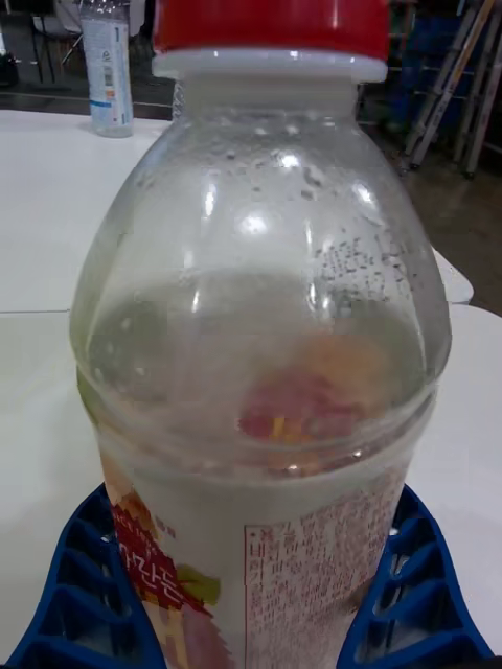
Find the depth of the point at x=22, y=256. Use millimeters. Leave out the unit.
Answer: 350
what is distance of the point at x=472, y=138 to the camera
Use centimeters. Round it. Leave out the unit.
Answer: 332
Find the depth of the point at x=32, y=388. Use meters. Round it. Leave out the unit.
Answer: 0.24
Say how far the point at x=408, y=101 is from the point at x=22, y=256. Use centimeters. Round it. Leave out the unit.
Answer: 421
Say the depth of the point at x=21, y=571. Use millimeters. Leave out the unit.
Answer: 169
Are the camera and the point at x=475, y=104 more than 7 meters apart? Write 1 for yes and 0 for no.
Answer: 0
